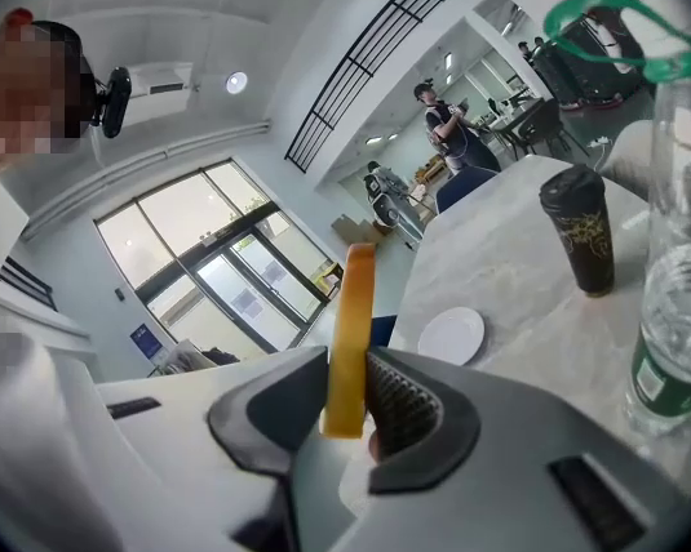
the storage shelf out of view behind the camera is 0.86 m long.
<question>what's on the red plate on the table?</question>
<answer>the plate is actually white, not red, and it looks empty.</answer>
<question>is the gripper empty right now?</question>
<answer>no, it's holding a yellow-orange strip between its jaws.</answer>
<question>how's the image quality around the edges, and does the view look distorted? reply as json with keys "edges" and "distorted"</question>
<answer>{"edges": "dark and a bit blurry", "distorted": true}</answer>
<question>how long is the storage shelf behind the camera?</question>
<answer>the storage shelf is 0.86 m long.</answer>
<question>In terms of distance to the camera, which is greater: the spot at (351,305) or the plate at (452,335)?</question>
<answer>The plate</answer>
